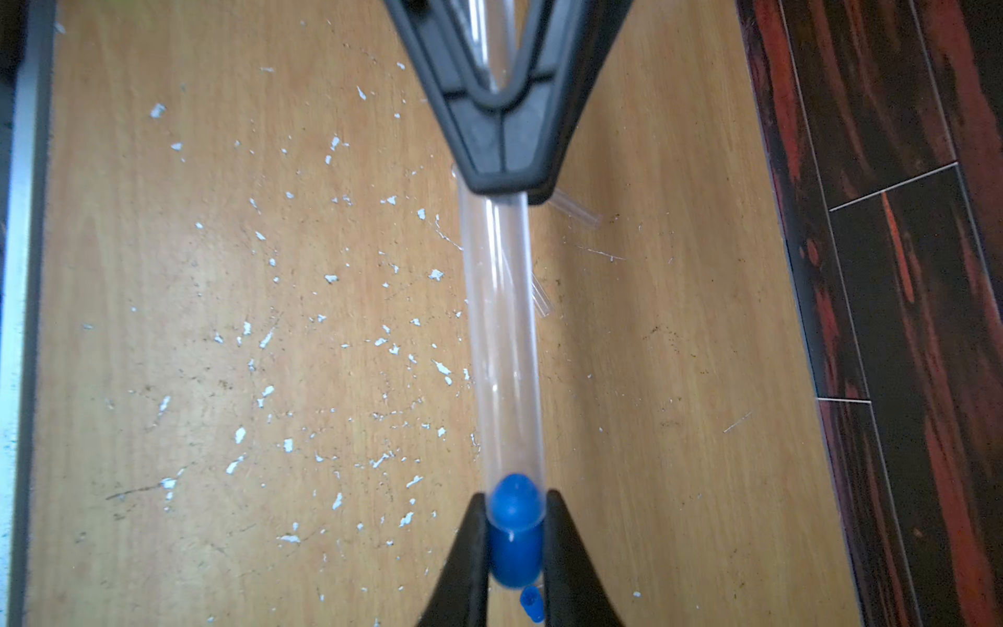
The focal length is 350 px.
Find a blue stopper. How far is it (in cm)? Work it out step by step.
Location: (517, 508)
Opposite edges: (489, 530), (543, 530)
Apparent size = 543 − 489 = 54 px
Actual size ≈ 1.2 cm
Distance = focal length × actual size ÷ apparent size = 350 × 1.2 ÷ 54 = 7.8 cm
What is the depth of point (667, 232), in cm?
40.0
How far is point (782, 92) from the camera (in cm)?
47.3
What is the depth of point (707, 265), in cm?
41.7
